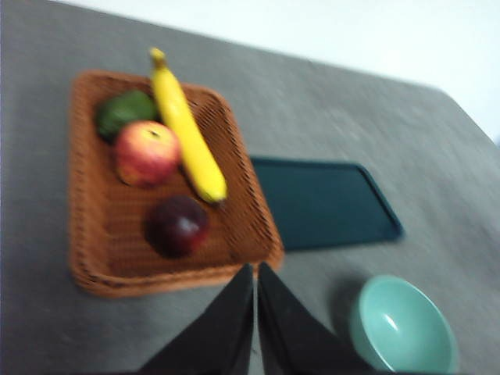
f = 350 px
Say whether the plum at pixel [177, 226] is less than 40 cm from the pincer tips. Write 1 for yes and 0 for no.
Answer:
1
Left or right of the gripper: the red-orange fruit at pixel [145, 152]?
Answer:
left
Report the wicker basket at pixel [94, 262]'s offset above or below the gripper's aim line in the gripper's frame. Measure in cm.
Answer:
down: 9.0 cm
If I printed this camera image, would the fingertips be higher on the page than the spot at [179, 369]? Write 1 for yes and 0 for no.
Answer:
1
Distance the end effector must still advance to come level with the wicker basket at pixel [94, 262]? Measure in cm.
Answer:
15.0 cm
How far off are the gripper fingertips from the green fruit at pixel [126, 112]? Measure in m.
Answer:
0.343 m
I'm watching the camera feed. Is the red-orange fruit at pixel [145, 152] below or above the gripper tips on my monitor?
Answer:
above
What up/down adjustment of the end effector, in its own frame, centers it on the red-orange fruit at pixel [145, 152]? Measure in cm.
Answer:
down: 2.4 cm
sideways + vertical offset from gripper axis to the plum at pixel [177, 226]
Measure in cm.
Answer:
left: 7.5 cm; down: 8.1 cm
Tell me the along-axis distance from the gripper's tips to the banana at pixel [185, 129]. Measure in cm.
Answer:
32.6 cm
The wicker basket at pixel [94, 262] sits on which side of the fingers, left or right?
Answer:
left
